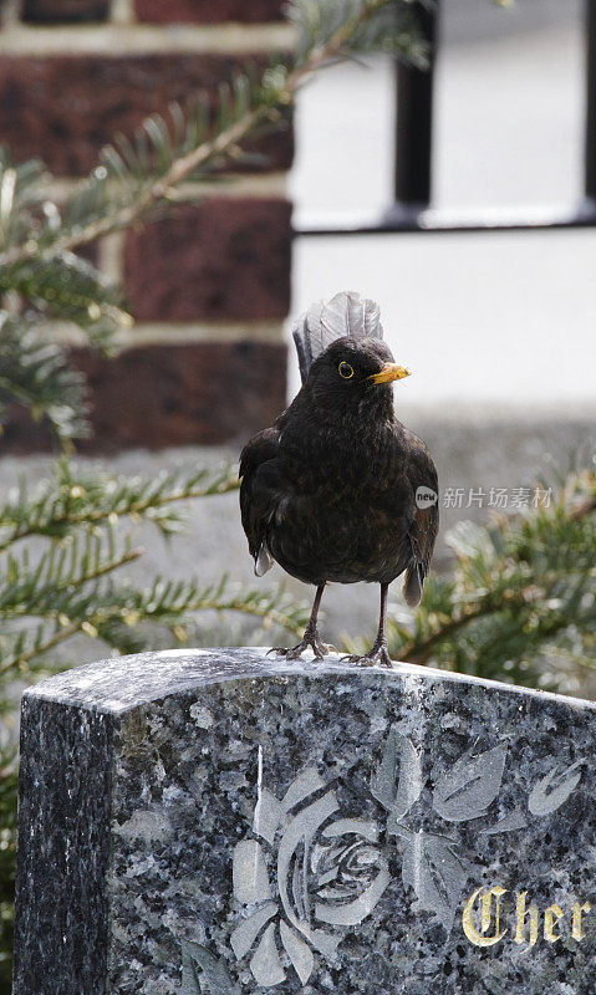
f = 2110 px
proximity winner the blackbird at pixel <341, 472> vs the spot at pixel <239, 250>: The blackbird at pixel <341, 472>
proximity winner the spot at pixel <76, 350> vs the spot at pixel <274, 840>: The spot at pixel <274, 840>
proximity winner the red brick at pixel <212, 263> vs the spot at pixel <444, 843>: The spot at pixel <444, 843>
